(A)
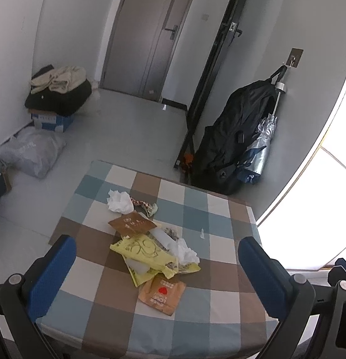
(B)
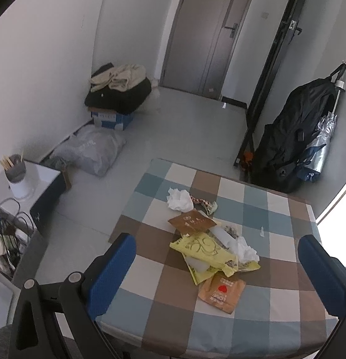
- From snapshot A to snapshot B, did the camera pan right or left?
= left
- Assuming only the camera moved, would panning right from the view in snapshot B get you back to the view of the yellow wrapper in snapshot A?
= yes
